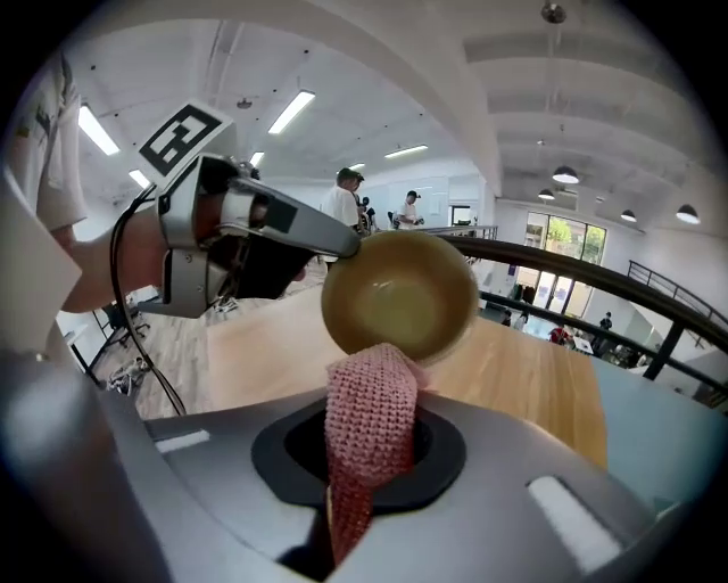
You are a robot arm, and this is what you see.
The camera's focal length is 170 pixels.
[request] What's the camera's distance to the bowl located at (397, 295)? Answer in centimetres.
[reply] ~15.7 cm
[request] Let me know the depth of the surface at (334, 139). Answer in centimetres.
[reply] ~407.0 cm
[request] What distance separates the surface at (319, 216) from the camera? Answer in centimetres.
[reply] ~11.3 cm
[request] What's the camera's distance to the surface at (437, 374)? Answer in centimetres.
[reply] ~37.8 cm
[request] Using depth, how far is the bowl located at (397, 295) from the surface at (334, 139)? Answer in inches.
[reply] ~243.1 in
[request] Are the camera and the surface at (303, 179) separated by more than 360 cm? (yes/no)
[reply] yes
